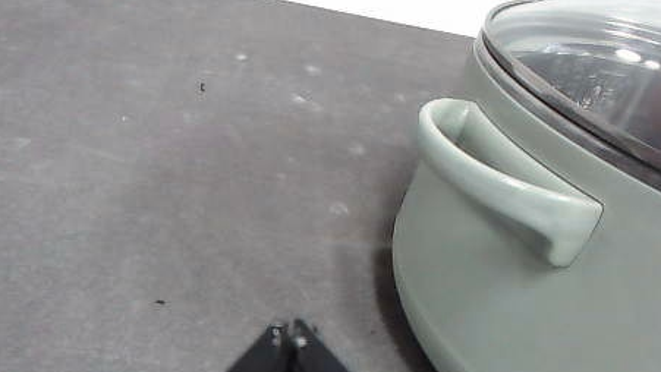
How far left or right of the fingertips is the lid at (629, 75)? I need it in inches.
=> right by 6.8 inches
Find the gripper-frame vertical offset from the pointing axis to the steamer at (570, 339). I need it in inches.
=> down by 2.2 inches
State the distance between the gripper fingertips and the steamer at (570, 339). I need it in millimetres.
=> 149 millimetres
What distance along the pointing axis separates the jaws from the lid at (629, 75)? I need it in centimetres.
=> 22.6 centimetres
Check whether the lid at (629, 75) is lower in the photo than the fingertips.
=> no
